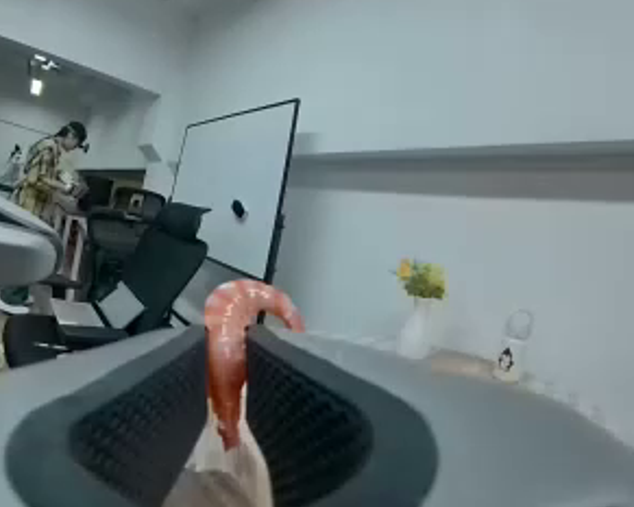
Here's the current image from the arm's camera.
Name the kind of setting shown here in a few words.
An office or lab room
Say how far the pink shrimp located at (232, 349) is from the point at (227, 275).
Somewhere around 219 centimetres.
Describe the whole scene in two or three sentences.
A dark gripper with textured pads holds a pink and white shrimp in the foreground. Behind it are a white vase with yellow flowers, a small white item with a penguin picture, and a tilted-looking whiteboard against pale walls. On the left, a person in a plaid shirt and dark cap stands beyond some black office chairs.
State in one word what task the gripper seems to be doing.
Grasping
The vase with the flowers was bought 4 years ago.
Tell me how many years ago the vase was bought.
The vase was bought 4 years ago.
